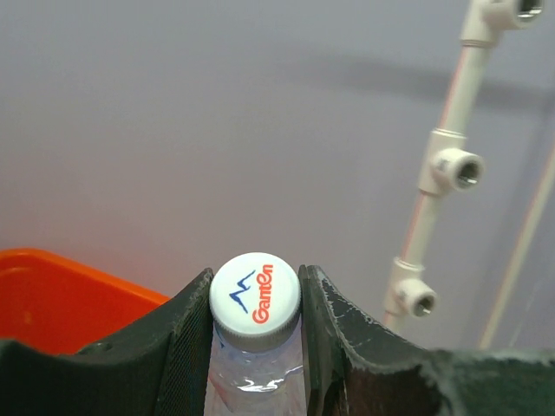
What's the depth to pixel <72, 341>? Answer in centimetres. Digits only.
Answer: 49.9
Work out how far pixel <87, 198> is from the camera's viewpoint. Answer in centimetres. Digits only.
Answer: 50.8
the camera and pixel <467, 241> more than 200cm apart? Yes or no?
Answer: no
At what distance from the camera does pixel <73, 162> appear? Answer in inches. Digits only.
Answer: 19.3
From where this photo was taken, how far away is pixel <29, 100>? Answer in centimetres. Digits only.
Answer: 45.6
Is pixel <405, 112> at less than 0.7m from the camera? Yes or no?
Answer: yes
